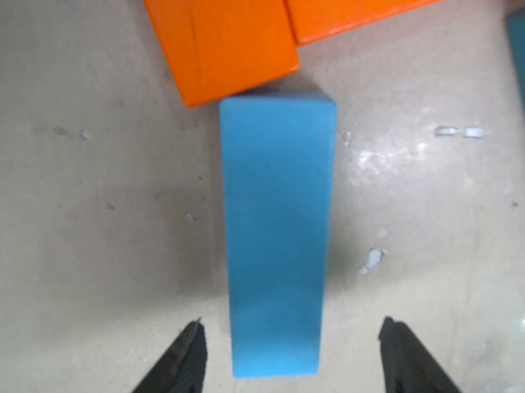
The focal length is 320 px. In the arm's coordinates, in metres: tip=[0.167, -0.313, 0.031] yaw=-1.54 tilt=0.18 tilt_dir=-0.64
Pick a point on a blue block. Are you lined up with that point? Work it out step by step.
Blue block: pixel (278, 228)
Spot straight below the gripper: (302, 339)
Offset right in the picture ≈ -0.006 m
Offset up in the picture ≈ 0.038 m
Picture right, in the arm's axes = (cos(yaw), sin(yaw)) = (cos(-1.54), sin(-1.54)) = (0.031, -1.000)
Picture up, in the arm's axes = (-sin(yaw), cos(yaw)) = (1.000, 0.031)
Move = offset right × picture right + offset up × picture up = -0.006 × (0.031, -1.000) + 0.038 × (1.000, 0.031) = (0.038, 0.007) m
Goal = tip + move = (0.167, -0.313) + (0.038, 0.007) = (0.205, -0.306) m
Distance to move = √(0.038² + 0.007²) = 0.039 m
Lined up (within 0.02 m)? 0.039 ≥ 0.02, so no
